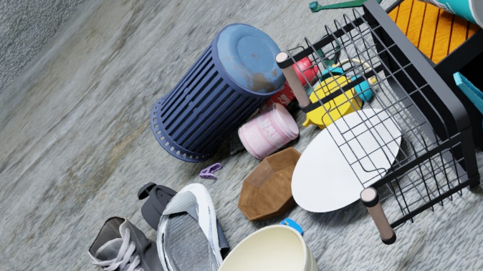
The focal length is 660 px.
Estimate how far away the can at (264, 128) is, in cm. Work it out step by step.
Opposite edges: (245, 148), (291, 116)
True size ~ 9.1 cm
Apparent size = sqrt((291 - 245)**2 + (148 - 116)**2) = 56 px
Distance = focal length * true size / apparent size = 660 * 9.1 / 56 = 107.2 cm
